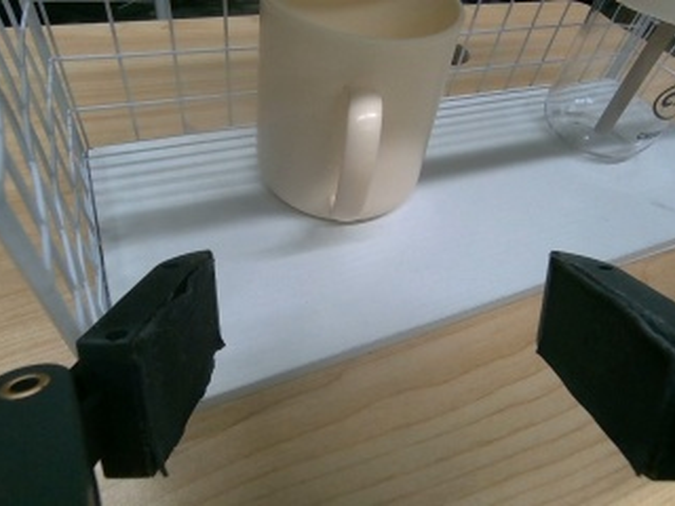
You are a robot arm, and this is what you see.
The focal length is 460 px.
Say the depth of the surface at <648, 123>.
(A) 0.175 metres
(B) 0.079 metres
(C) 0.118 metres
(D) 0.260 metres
(D) 0.260 metres
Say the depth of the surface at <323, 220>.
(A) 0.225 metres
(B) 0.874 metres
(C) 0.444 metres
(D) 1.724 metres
(A) 0.225 metres
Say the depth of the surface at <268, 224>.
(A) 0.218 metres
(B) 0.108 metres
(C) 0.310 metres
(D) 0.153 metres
(A) 0.218 metres
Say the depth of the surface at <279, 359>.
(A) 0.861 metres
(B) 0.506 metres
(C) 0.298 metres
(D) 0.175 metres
(D) 0.175 metres
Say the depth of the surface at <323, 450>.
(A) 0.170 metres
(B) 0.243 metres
(A) 0.170 metres
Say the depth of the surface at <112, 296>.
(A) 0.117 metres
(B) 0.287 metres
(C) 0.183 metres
(C) 0.183 metres
